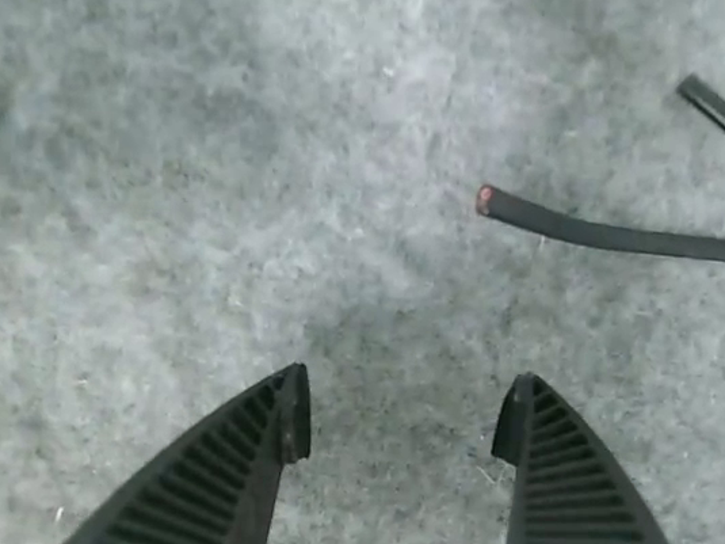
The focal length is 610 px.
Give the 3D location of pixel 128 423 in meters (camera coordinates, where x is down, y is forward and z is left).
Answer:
(0.032, 0.128, 0.049)

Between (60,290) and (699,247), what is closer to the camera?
(60,290)

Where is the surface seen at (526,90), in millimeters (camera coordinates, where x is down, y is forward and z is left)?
(-41, 140, -37)

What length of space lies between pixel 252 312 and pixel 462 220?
0.167 ft

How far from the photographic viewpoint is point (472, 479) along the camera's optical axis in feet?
0.458

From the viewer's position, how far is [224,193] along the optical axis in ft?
0.427

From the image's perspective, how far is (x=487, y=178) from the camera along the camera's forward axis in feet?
0.455

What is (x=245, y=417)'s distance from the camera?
0.107 metres

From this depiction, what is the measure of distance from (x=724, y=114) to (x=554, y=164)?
0.045 metres

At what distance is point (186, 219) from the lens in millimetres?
129

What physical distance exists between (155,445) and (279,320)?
0.121ft

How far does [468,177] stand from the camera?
0.138 meters

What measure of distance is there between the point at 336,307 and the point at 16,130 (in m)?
0.074

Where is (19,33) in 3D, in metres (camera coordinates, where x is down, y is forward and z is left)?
(-0.048, 0.124, 0.069)

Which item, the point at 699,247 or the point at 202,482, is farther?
the point at 699,247

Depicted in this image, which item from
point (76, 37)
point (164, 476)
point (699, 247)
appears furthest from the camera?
point (699, 247)

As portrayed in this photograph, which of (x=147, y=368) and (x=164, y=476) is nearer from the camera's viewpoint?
(x=164, y=476)

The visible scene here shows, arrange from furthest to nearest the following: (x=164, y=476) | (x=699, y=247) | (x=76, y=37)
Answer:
(x=699, y=247)
(x=76, y=37)
(x=164, y=476)

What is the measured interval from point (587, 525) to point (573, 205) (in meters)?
0.077

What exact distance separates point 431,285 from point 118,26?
0.278 ft

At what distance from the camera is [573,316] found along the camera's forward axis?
0.143 metres

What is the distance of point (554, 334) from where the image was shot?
14.2 centimetres

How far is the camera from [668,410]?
147 millimetres
